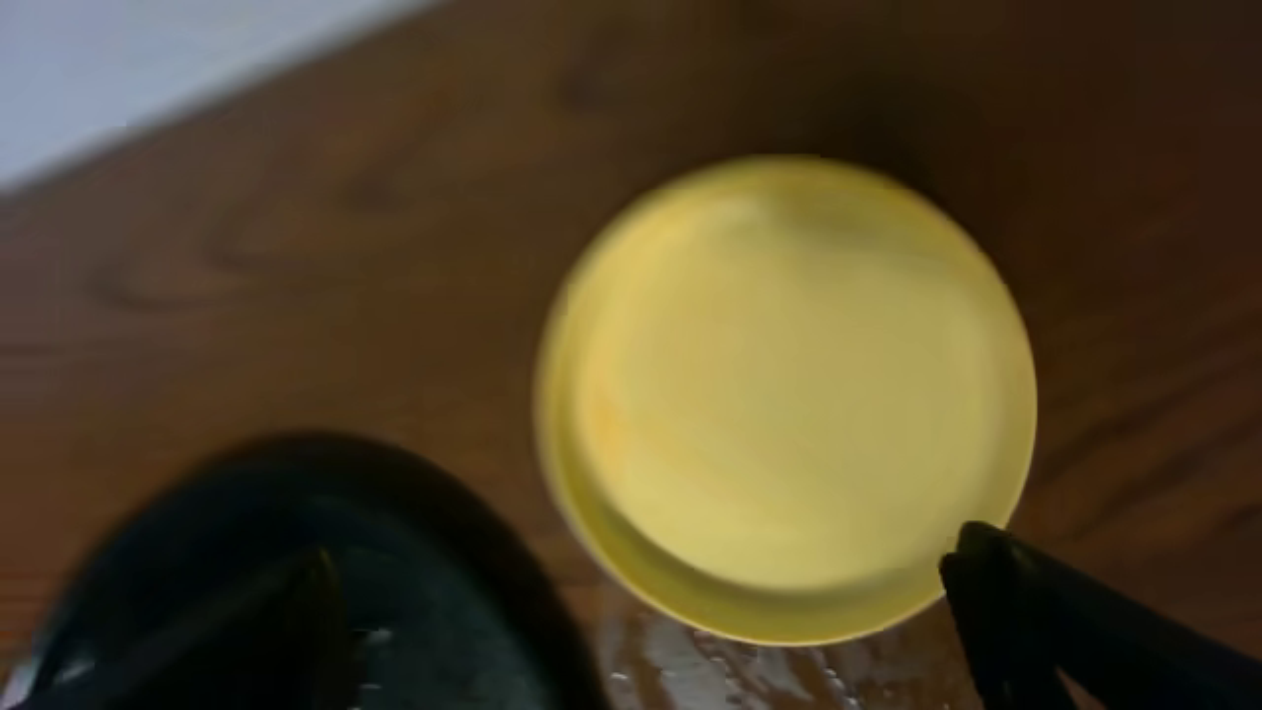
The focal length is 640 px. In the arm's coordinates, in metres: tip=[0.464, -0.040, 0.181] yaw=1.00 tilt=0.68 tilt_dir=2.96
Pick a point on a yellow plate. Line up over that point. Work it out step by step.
Yellow plate: pixel (785, 381)
Spot straight below the gripper: (754, 518)
Offset right in the picture ≈ 0.015 m
Offset up in the picture ≈ 0.057 m
Picture right, in the arm's axes = (cos(yaw), sin(yaw)) = (cos(1.00), sin(1.00)) = (0.540, 0.841)
Picture up, in the arm's axes = (-sin(yaw), cos(yaw)) = (-0.841, 0.540)
Move = offset right * picture right + offset up * picture up = 0.015 * (0.540, 0.841) + 0.057 * (-0.841, 0.540) = (-0.040, 0.043) m
Target = tip + move = (0.464, -0.040) + (-0.040, 0.043) = (0.424, 0.003) m
Distance to move = sqrt((-0.040)^2 + 0.043^2) = 0.059 m
Lined up to begin with (within 0.02 m)? 0.059 >= 0.02, so no
